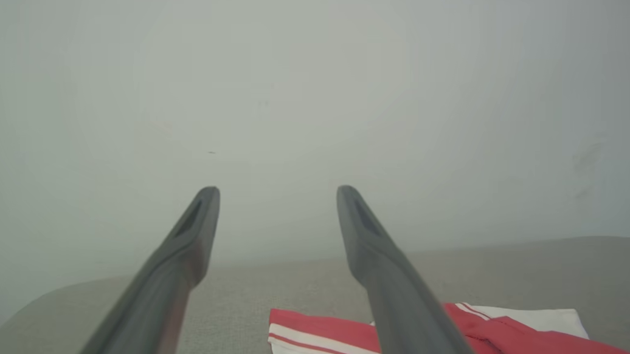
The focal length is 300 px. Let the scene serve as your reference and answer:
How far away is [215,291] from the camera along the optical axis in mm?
418

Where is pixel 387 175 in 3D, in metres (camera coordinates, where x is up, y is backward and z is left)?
(0.002, -0.633, -0.148)

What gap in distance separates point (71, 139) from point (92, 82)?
0.382 ft

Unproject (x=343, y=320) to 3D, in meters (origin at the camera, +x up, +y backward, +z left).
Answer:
(-0.147, -0.307, -0.029)

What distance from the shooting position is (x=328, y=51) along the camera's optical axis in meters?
0.54

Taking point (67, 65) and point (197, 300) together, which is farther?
point (67, 65)

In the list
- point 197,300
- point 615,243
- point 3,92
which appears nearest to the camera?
point 197,300

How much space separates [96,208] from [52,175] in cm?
10.1

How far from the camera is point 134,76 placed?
49.5 cm

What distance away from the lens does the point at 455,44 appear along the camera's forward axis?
0.58m

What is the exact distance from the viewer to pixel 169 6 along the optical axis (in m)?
0.47

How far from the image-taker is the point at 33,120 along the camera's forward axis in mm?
482

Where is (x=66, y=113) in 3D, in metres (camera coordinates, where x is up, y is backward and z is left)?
(0.114, -0.490, 0.446)

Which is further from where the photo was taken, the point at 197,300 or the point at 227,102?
the point at 227,102

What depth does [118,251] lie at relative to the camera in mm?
581

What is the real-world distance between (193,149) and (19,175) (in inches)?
13.26

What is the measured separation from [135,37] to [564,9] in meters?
0.82

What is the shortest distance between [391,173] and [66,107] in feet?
2.06

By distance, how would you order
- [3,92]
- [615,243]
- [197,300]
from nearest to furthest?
[197,300] < [3,92] < [615,243]

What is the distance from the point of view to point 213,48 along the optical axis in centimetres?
50.7

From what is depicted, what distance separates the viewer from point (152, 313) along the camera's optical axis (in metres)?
0.06

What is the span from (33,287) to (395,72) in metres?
0.88

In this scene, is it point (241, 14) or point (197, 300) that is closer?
point (197, 300)
